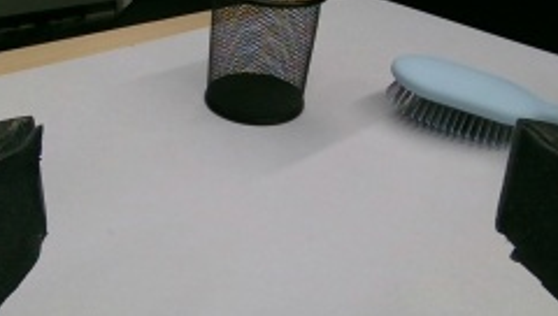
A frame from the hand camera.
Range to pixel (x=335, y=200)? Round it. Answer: It's roughly 0.33 m from the lens.
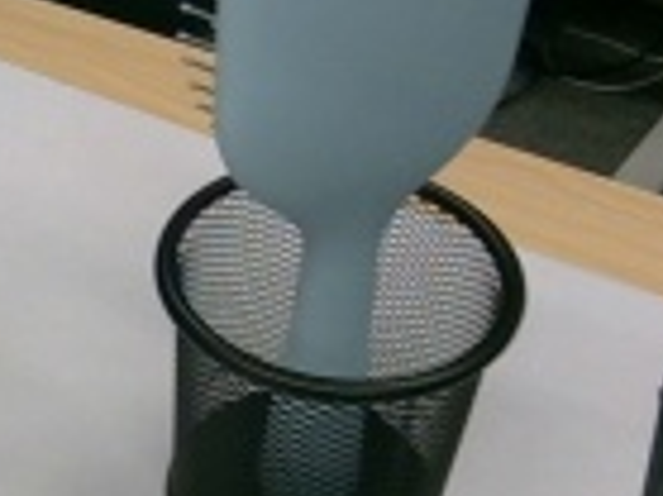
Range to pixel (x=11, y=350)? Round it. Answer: It's roughly 0.36 m from the lens.
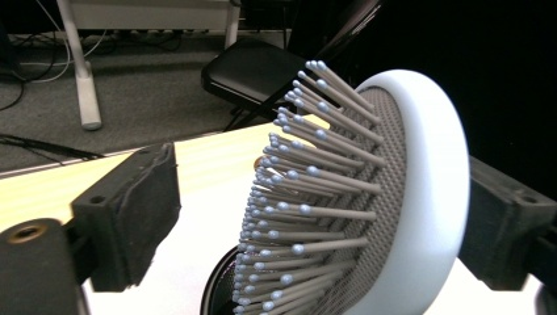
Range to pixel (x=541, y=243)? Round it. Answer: It's roughly 0.07 m from the lens.
